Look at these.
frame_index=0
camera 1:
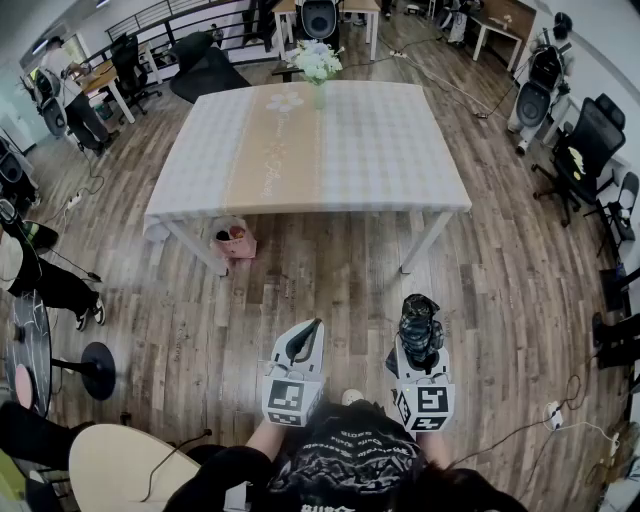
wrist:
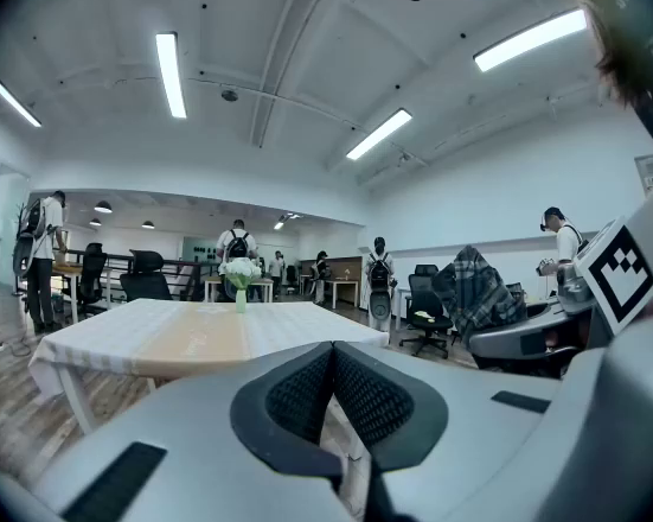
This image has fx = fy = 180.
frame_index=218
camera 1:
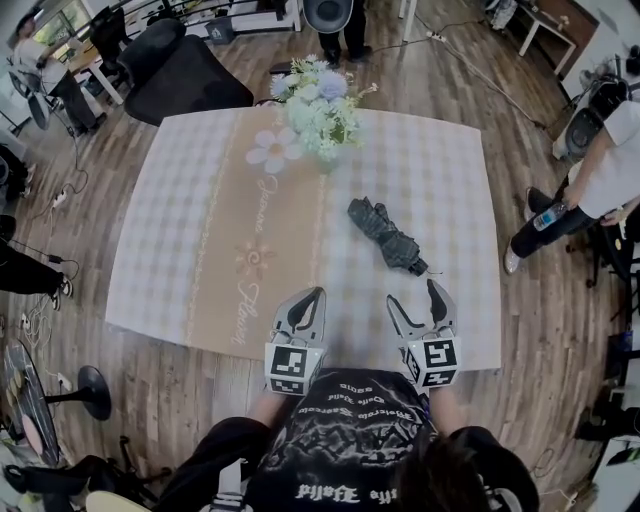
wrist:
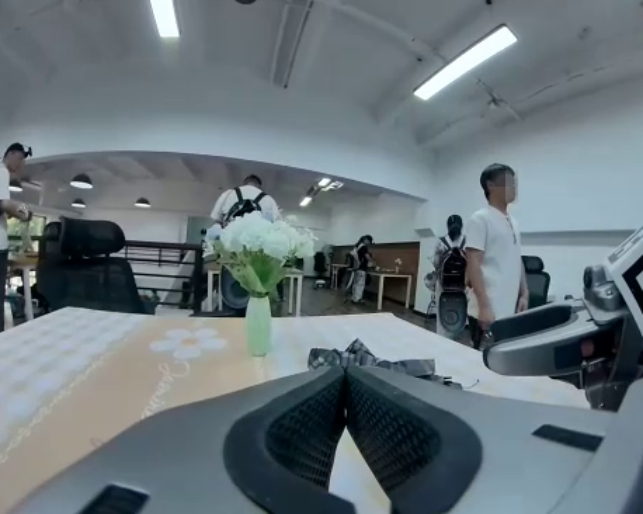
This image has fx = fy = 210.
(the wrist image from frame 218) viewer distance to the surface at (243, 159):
280cm
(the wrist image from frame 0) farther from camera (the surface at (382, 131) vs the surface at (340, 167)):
The surface at (340, 167)
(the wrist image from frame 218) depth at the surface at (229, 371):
36cm
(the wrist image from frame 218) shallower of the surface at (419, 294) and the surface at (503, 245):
The surface at (503, 245)
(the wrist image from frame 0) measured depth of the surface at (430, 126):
239cm
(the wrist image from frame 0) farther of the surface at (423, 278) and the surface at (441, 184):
The surface at (441, 184)
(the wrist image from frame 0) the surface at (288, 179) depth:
373cm
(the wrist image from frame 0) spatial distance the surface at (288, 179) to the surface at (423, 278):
334cm
